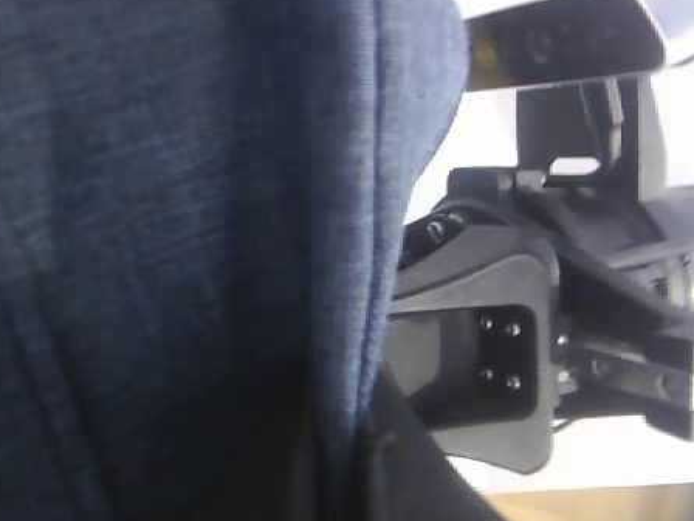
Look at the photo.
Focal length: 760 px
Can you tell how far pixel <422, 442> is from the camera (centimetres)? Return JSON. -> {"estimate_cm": 9.2}
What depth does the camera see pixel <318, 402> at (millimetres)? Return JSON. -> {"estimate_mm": 100}
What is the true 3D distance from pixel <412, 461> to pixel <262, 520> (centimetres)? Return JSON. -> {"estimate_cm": 2.0}
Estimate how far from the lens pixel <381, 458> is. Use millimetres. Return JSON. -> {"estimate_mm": 88}
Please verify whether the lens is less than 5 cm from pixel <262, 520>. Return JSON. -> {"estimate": false}
